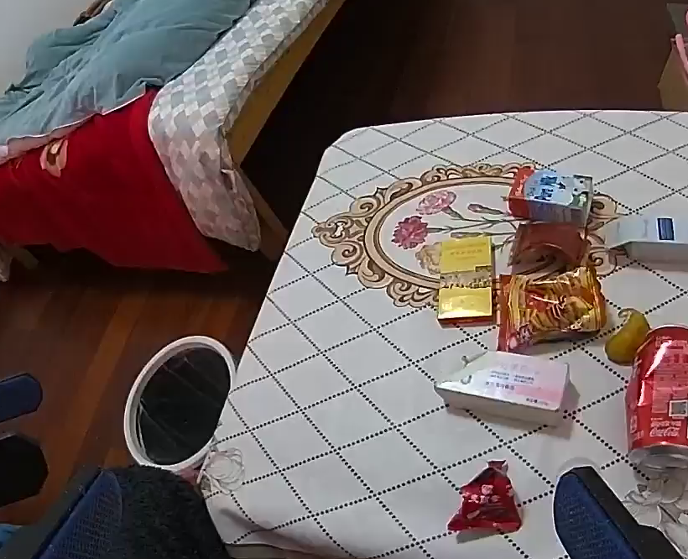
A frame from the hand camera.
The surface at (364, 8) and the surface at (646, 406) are 2.12 m apart.
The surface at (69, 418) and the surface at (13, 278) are 0.95 m apart.
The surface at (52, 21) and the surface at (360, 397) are 2.42 m apart.
